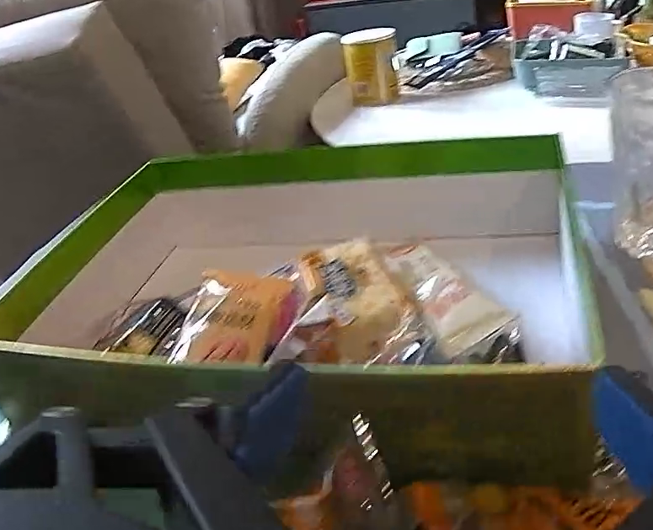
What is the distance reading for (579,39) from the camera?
34.08 inches

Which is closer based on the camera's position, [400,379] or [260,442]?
[260,442]

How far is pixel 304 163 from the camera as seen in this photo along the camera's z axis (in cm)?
39.3

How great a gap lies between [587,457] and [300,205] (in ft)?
0.855

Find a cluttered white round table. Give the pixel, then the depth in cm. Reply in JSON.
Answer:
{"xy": [445, 119], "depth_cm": 88.2}

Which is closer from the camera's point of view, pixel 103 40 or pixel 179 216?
pixel 179 216

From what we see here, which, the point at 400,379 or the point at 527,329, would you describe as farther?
the point at 527,329

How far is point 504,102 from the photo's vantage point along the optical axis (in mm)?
896

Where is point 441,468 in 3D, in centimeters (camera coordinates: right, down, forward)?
(3.8, 7.2, 20.8)

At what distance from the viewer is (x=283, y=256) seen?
0.416m

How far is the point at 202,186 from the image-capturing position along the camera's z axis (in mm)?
421

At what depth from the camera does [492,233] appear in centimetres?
38.2

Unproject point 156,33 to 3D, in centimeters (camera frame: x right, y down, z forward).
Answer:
(-20.6, -26.0, 67.3)

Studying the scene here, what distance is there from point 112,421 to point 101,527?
0.202 meters

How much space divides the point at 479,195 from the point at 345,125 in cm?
59.0

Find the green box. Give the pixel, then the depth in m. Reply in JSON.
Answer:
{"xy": [150, 388], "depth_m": 0.229}

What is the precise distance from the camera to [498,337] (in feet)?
0.776

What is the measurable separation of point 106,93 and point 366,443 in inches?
20.87

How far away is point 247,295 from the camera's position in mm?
314
